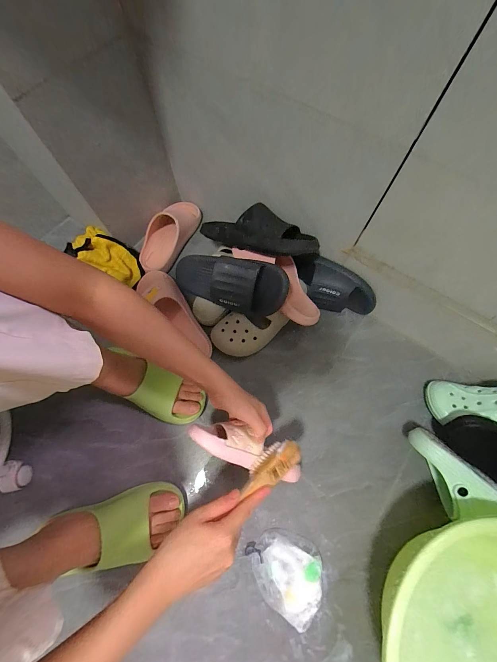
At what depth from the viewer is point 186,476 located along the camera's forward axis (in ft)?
1.671

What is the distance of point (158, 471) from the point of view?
0.513 meters

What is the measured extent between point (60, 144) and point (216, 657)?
0.915m

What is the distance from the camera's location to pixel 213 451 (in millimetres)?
386

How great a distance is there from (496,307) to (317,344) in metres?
0.311

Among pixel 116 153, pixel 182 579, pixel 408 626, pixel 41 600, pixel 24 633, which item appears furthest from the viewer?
pixel 116 153

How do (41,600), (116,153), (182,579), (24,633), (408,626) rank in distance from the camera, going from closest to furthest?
(24,633), (41,600), (182,579), (408,626), (116,153)

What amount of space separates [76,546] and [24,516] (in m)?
0.187

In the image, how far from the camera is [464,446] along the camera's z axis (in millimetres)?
484

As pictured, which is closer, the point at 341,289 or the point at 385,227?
the point at 385,227

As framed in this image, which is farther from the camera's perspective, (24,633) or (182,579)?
(182,579)

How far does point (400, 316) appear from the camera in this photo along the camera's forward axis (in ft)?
1.821

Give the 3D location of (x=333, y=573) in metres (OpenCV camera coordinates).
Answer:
(0.151, 0.429, 0.460)

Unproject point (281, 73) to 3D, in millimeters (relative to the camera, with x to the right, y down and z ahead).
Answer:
(46, -354, 357)

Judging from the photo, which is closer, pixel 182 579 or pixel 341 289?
pixel 182 579

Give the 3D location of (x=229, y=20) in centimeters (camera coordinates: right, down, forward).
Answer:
(-2.1, -34.6, 28.9)

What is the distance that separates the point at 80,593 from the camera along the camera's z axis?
1.459 ft

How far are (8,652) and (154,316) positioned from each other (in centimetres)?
29.5

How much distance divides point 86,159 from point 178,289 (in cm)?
30.5

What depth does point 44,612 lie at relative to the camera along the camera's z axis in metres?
0.210

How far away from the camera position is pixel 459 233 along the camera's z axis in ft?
1.222

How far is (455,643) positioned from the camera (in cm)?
41.5

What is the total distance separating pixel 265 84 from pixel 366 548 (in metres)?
0.785
